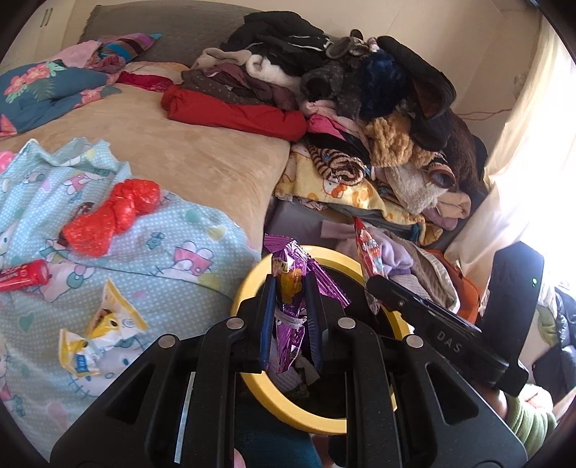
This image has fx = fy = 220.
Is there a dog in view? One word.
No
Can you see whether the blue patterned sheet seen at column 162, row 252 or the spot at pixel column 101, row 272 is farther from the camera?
The blue patterned sheet seen at column 162, row 252
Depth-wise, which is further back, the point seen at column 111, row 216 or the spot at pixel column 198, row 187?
The spot at pixel column 198, row 187
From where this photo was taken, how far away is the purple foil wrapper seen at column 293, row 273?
Approximately 0.115 meters
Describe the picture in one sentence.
A black gripper holds a shiny wrapper over a yellow-rimmed bin beside a bed, with a large pile of clothes behind it.
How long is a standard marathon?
About 42.2 kilometres
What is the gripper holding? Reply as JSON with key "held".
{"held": "purple foil wrapper"}
